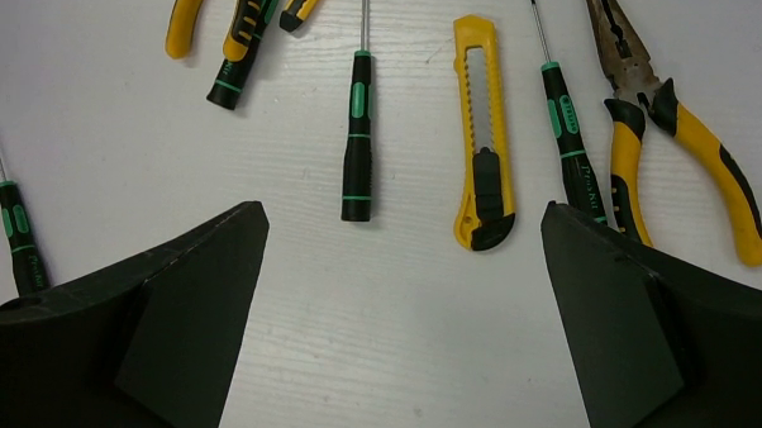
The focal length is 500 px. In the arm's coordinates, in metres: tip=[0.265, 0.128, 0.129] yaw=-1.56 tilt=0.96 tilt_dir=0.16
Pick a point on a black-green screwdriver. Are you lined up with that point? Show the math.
Black-green screwdriver: pixel (27, 262)
Where the gripper would land if lowered vertically: (456, 202)
Error right in the picture ~ -0.282 m
Error up in the picture ~ -0.039 m
Picture right, in the arm's axes = (cos(yaw), sin(yaw)) = (cos(-1.56), sin(-1.56)) = (0.011, -1.000)
Picture up, in the arm's axes = (-sin(yaw), cos(yaw)) = (1.000, 0.011)
Move = error right * picture right + error up * picture up = -0.282 * (0.011, -1.000) + (-0.039) * (1.000, 0.011) = (-0.042, 0.282) m
Target = tip + move = (0.265, 0.128) + (-0.042, 0.282) = (0.223, 0.410) m
Distance to move = sqrt((-0.042)**2 + 0.282**2) = 0.285 m
Lined up (within 0.02 m)? 0.285 >= 0.02, so no
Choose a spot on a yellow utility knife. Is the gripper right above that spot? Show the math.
Yellow utility knife: pixel (485, 220)
Where the gripper would land if lowered vertically: (456, 202)
Error right in the picture ~ 0.016 m
Error up in the picture ~ -0.009 m
Picture right, in the arm's axes = (cos(yaw), sin(yaw)) = (cos(-1.56), sin(-1.56)) = (0.011, -1.000)
Picture up, in the arm's axes = (-sin(yaw), cos(yaw)) = (1.000, 0.011)
Move = error right * picture right + error up * picture up = 0.016 * (0.011, -1.000) + (-0.009) * (1.000, 0.011) = (-0.009, -0.016) m
Target = tip + move = (0.265, 0.128) + (-0.009, -0.016) = (0.256, 0.112) m
Distance to move = sqrt((-0.009)**2 + (-0.016)**2) = 0.018 m
Lined up (within 0.02 m)? 0.018 < 0.02, so yes
